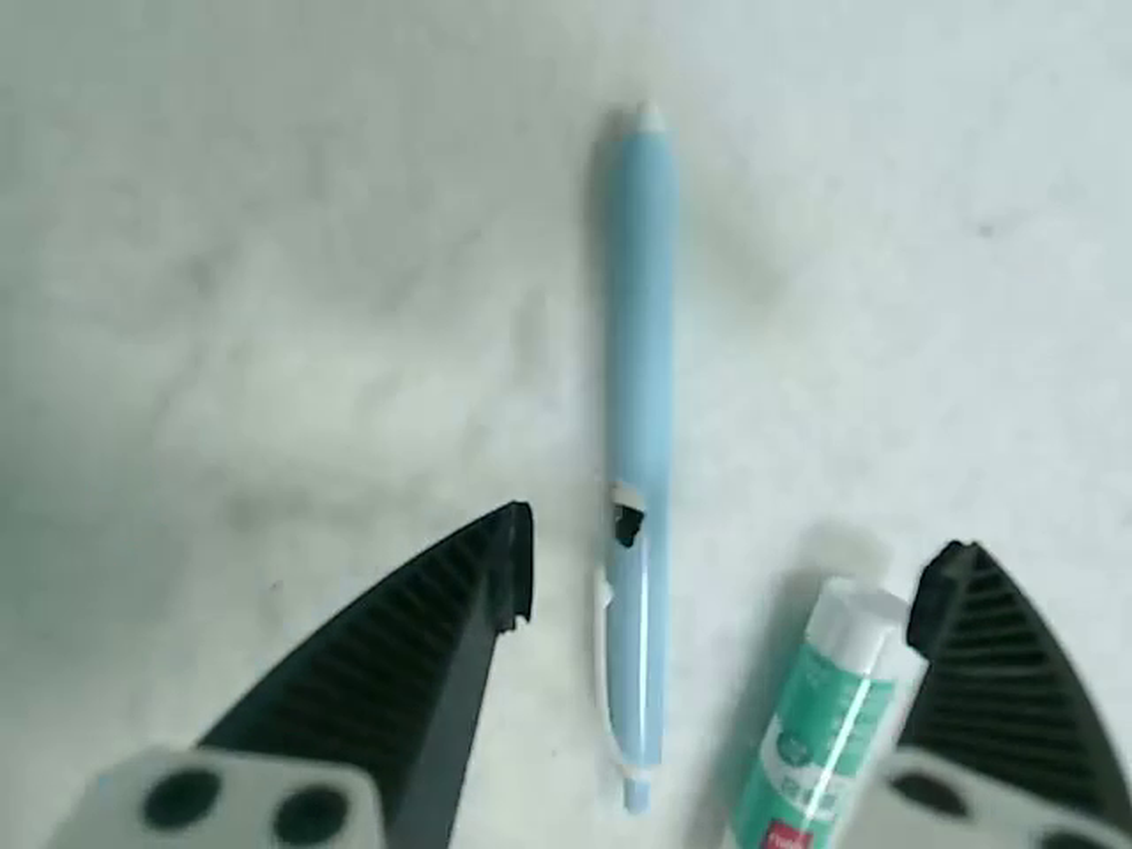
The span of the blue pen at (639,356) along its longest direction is 6.5 in.
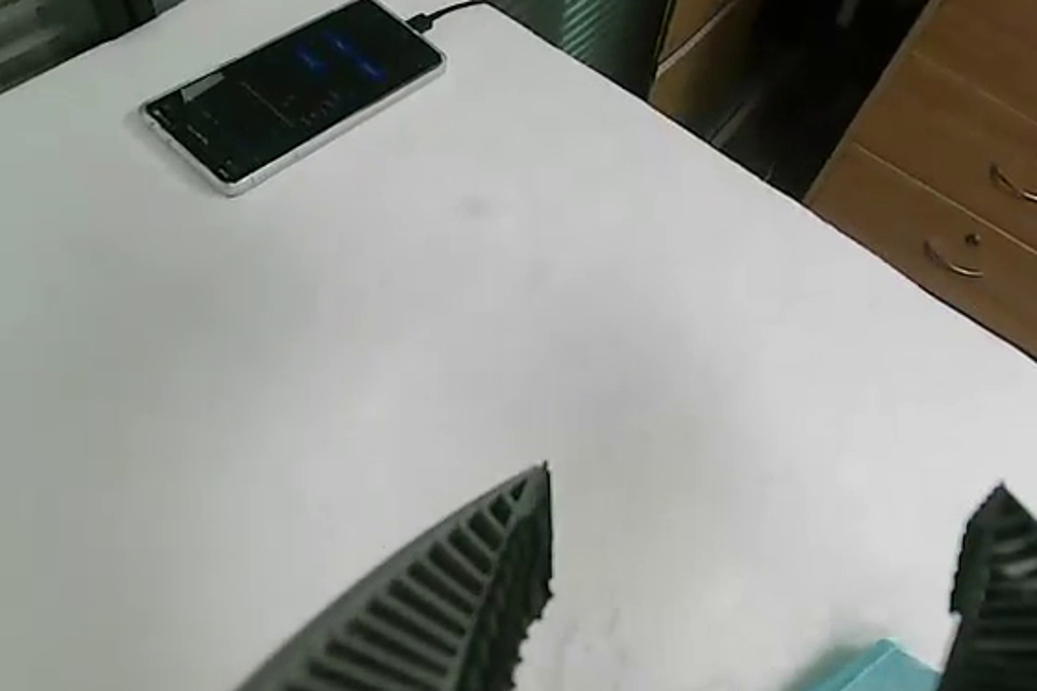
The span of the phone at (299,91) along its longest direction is 5.4 in.
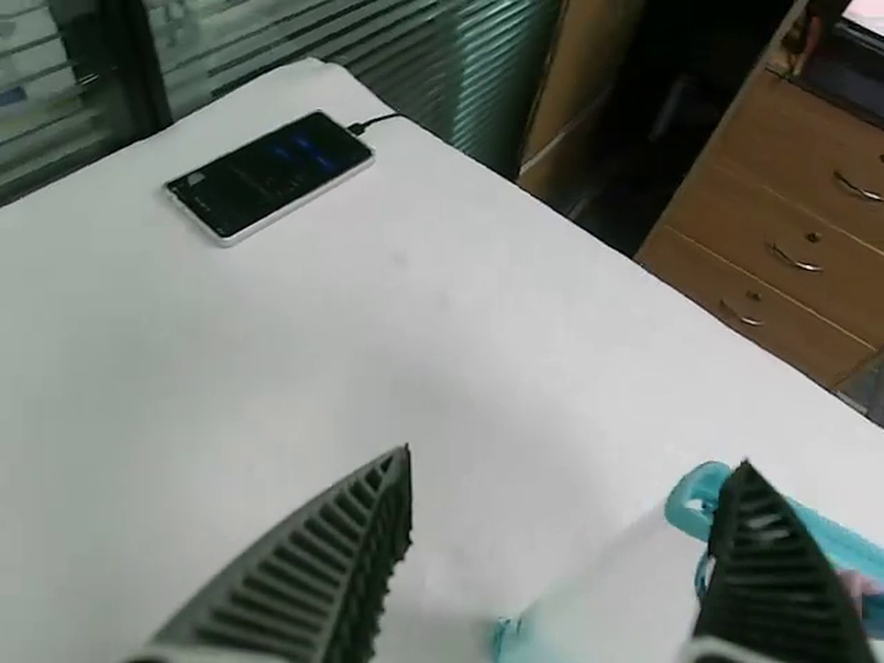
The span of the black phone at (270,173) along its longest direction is 5.3 in.
